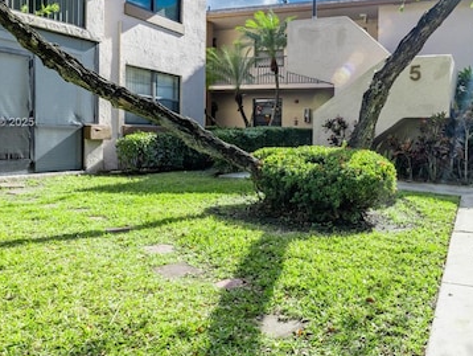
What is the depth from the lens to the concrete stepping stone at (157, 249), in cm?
400.8
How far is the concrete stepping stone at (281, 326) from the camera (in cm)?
255.3
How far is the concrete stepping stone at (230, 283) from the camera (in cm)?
318.0
